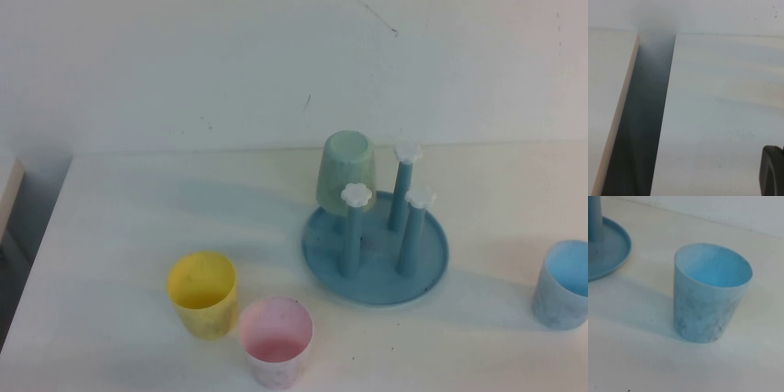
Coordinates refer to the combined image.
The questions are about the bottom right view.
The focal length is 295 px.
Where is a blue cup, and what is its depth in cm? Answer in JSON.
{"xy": [709, 291], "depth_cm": 25.9}
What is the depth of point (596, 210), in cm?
39.8
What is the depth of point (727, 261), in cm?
31.1
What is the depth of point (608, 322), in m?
0.316
